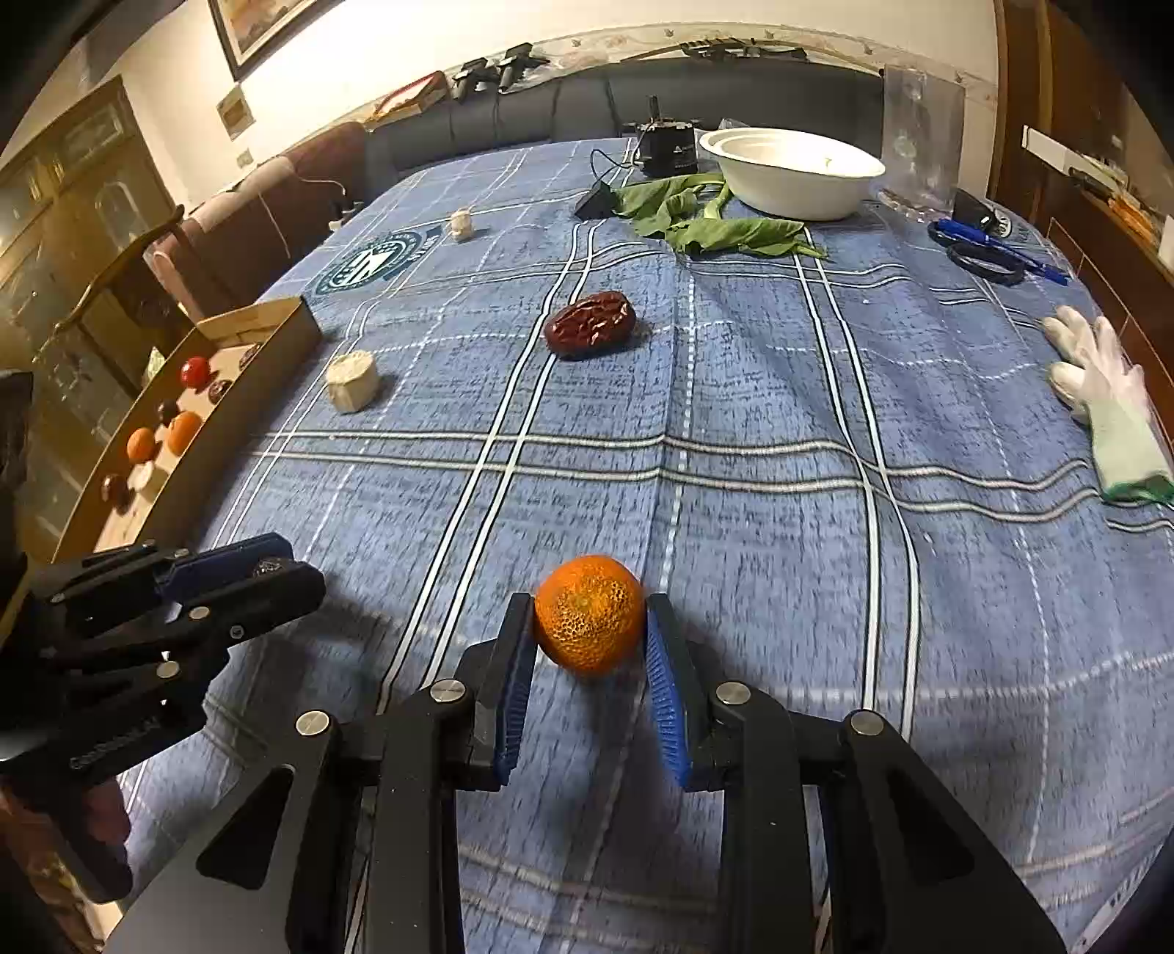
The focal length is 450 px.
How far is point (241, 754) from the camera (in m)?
0.121
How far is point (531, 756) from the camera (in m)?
0.115
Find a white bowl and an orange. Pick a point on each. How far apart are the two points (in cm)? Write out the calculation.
White bowl: pixel (789, 173), depth ≈ 22.0 cm
Orange: pixel (588, 607), depth ≈ 10.4 cm
Difference in the image plane ≈ 27.1 cm
Depth difference = 22.0 − 10.4 = 11.6 cm
Straight-line distance = √(difference in the image plane² + depth difference²) = √(27.1² + 11.6²) = 29.5 cm
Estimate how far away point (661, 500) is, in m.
0.156
